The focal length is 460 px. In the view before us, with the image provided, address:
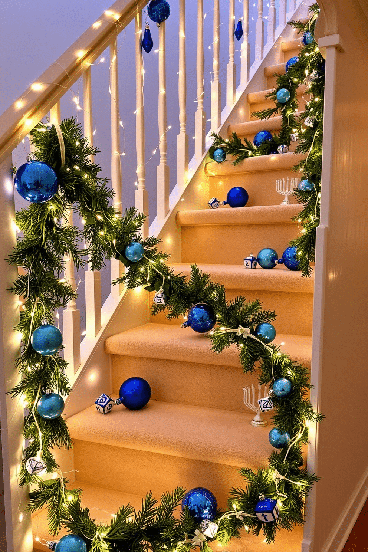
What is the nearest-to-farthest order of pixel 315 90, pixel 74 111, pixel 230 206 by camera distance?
pixel 315 90 < pixel 230 206 < pixel 74 111

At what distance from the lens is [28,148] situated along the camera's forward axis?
2.05 metres

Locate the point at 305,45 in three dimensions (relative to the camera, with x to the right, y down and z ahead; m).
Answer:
(0.54, -1.02, 2.02)

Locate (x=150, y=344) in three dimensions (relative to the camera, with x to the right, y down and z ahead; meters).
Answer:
(-0.11, 0.23, 1.51)

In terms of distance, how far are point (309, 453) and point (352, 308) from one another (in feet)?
1.67

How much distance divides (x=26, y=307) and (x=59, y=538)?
61 centimetres

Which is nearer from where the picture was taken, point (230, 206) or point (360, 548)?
point (360, 548)

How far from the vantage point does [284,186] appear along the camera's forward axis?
205 cm

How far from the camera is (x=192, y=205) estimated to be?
7.09 feet

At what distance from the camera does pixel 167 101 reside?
3.35m

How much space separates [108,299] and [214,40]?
4.93 ft

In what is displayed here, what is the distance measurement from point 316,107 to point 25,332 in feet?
4.04

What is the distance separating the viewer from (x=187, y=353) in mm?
1450

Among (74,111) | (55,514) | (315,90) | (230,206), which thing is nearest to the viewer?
(55,514)

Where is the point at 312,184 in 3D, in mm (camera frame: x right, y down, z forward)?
(419, -300, 1490)

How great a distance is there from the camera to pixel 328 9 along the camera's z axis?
1.17 metres

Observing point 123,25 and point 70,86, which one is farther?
point 123,25

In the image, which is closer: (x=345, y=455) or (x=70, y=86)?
(x=70, y=86)

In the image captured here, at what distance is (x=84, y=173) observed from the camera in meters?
1.18

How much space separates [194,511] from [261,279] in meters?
0.78

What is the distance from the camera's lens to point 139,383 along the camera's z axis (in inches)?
56.5

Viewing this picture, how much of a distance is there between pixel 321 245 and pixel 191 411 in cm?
67

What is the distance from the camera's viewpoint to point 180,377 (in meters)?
1.52
